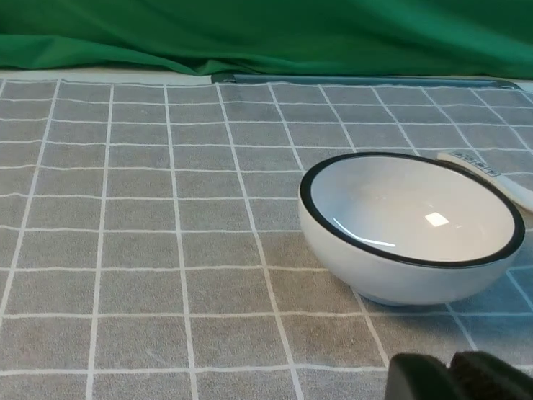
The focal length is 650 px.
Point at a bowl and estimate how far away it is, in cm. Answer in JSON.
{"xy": [414, 230], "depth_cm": 38.0}
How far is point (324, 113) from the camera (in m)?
0.559
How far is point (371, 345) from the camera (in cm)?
33.3
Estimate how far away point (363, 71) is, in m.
0.622
